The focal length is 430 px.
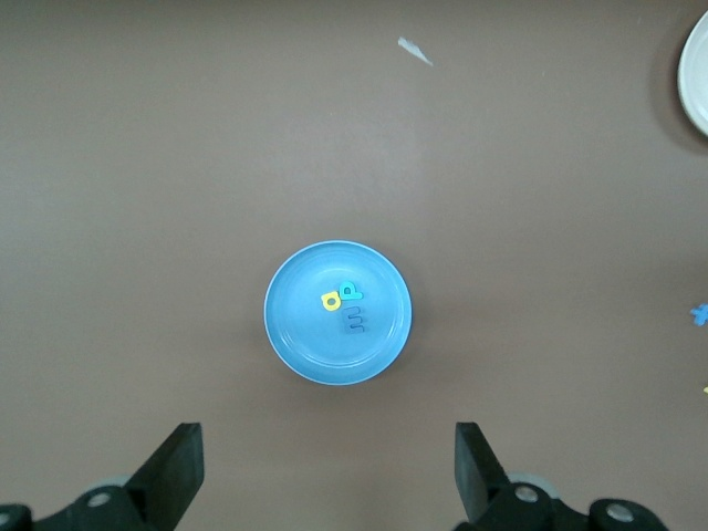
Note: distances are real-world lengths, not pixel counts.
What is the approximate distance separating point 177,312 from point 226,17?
1.314ft

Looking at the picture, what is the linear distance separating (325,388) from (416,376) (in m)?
0.13

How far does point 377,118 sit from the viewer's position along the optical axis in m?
0.57

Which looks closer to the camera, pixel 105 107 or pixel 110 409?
pixel 105 107

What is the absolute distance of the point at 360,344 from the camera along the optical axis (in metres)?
0.59

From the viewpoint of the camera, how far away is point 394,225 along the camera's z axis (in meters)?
0.58

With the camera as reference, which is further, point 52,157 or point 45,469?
point 45,469

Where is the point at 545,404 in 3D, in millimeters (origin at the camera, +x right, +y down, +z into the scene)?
(269, 192, 609)

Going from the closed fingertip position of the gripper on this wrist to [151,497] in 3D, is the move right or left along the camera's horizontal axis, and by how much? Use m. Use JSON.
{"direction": "left", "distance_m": 0.045}

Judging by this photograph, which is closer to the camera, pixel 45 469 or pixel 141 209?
pixel 141 209

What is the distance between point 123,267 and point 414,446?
0.48 metres

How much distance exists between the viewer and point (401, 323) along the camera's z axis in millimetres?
579

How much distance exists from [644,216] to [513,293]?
0.674 ft

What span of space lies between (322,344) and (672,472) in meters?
0.54

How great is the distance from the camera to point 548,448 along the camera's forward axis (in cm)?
61.6

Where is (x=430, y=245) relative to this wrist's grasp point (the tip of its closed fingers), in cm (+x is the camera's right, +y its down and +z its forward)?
(11.0, -9.7, 42.2)

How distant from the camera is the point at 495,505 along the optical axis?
4.05 inches

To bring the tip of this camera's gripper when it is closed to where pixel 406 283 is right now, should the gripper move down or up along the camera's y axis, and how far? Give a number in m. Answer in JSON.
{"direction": "up", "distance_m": 0.044}

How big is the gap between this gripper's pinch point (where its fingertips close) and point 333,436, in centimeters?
48.6

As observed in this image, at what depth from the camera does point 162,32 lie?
0.56m

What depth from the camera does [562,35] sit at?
55.7cm

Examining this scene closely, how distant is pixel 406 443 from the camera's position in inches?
24.25

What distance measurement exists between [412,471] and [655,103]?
1.992 ft

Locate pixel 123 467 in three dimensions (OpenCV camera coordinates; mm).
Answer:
(-343, 289, 622)

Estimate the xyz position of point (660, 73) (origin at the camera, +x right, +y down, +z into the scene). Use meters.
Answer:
(0.401, -0.260, 0.561)
